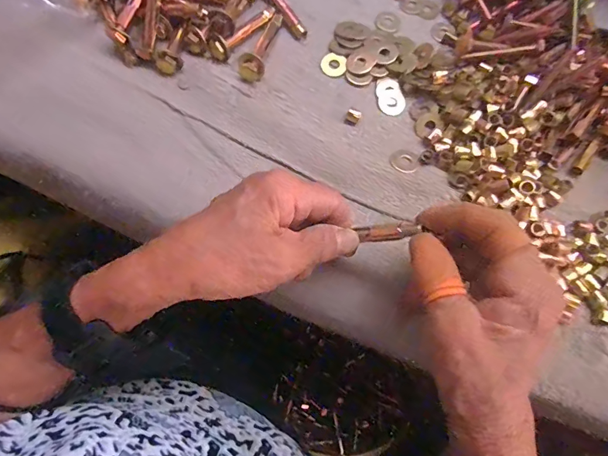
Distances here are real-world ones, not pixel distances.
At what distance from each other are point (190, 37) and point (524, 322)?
28.5 centimetres

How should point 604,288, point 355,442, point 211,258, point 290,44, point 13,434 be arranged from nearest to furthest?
1. point 211,258
2. point 13,434
3. point 604,288
4. point 290,44
5. point 355,442

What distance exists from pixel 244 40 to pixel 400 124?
137 mm

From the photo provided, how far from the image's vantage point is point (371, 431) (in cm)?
47.0

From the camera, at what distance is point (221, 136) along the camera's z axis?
0.28 m

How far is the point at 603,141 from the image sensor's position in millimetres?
312

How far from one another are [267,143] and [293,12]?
12.2 centimetres

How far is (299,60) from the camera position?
0.32 m

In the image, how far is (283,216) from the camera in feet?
0.69

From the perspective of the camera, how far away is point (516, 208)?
0.29 metres

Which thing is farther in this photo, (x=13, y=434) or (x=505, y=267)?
(x=13, y=434)

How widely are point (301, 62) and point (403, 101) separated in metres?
0.09

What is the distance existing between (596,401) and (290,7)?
13.97 inches

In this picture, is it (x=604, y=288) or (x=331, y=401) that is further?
(x=331, y=401)

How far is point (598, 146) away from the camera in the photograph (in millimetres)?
311

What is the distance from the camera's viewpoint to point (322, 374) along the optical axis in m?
0.47

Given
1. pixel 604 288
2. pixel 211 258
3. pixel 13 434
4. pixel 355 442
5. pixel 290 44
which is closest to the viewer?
pixel 211 258

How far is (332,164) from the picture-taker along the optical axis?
0.945 feet

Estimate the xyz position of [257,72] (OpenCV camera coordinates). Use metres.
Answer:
(-0.036, -0.117, 0.301)

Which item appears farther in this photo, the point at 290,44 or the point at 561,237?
the point at 290,44

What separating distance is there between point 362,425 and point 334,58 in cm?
39.4

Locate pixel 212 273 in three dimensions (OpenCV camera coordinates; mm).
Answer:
(-45, 22, 194)

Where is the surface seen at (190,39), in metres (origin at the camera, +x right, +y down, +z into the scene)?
(-0.086, -0.142, 0.298)
